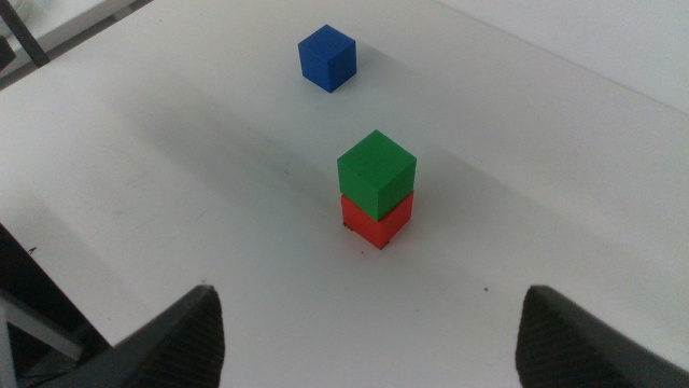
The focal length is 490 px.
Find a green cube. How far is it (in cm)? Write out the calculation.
Position in the image: (377, 166)
Edge pixels: (350, 199), (402, 147)
Apparent span = sqrt((402 - 350)**2 + (199 - 147)**2) = 74 px
True span ~ 6.6 cm
Distance from the camera = focal length * true span / apparent span = 490 * 6.6 / 74 = 43.7 cm
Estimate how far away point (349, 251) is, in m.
0.48
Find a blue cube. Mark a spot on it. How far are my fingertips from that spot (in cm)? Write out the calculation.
Where the fingertips would meet: at (372, 322), depth ~ 11.9 cm
Blue cube: at (328, 47), depth ~ 56.9 cm
Forward = object depth - fingertip depth = 56.9 - 11.9 = 45.0 cm
Right of the fingertips ~ -2.5 cm
Down from the fingertips ~ -20.0 cm
Straight-line distance = sqrt(forward**2 + right**2 + down**2) = sqrt(45.0**2 + (-2.5)**2 + (-20.0)**2) = 49.3 cm
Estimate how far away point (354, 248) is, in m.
0.48
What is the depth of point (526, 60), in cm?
62.2
